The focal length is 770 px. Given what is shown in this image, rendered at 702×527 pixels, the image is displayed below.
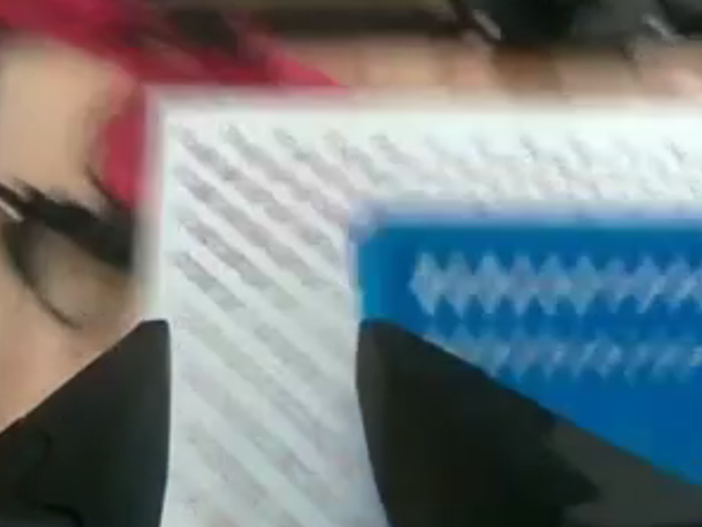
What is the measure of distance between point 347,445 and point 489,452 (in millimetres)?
125

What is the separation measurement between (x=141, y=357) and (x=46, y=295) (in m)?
0.293

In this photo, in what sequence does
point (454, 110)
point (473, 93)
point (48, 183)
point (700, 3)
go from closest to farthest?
point (454, 110)
point (48, 183)
point (473, 93)
point (700, 3)

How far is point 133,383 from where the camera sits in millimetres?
81

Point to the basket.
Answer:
(672, 352)

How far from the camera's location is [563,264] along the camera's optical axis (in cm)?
17.6

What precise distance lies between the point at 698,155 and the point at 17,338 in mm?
284

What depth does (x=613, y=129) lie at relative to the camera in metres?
0.276

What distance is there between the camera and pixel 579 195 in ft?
0.838

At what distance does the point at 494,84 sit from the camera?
491 millimetres

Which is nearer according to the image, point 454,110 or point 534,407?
point 534,407

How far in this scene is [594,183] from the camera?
10.20 inches

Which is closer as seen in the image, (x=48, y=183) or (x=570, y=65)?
(x=48, y=183)

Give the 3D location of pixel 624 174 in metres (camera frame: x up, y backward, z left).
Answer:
(0.029, -0.264, -0.085)

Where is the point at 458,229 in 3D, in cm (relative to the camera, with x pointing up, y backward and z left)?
(0.7, -16.8, -2.2)

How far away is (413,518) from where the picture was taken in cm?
9.0

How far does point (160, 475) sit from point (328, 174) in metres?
0.165

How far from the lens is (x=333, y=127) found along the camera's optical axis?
25.7 cm
